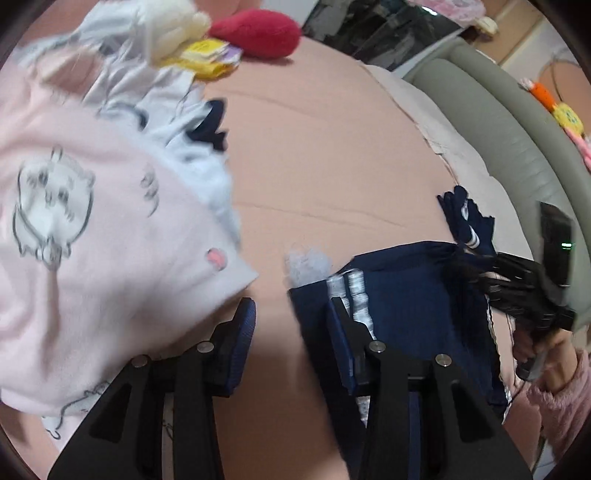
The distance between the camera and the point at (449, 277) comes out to 20.0 centimetres.
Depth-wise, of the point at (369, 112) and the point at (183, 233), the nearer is the point at (183, 233).
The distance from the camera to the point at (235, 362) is 7.3 centimetres.
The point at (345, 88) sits 42.3 centimetres from the camera.
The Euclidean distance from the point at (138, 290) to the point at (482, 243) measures 50.5 centimetres.
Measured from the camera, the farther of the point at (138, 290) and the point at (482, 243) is the point at (482, 243).
